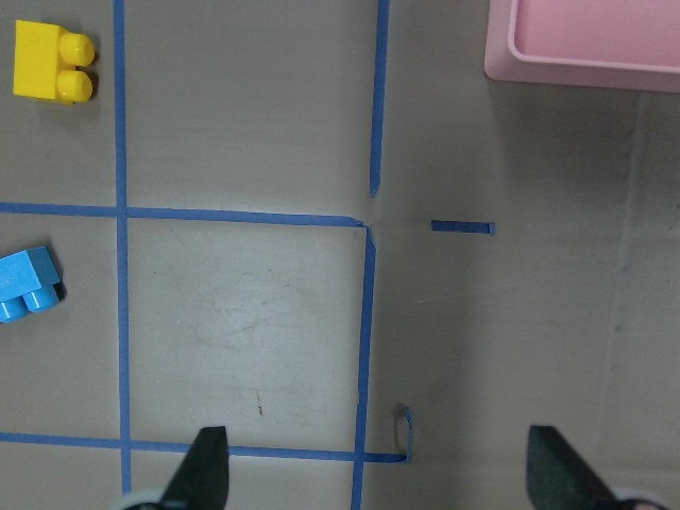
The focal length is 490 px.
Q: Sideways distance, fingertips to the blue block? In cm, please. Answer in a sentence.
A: The side-to-side move that centers the gripper on the blue block is 30.3 cm to the left.
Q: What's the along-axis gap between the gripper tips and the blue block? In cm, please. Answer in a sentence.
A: The fingertips would come level with the blue block after a forward move of 29.2 cm.
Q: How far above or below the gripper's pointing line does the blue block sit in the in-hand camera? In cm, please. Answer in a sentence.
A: The vertical component of the blue block's offset from the gripper axis, in the wrist image, is 0.7 cm up.
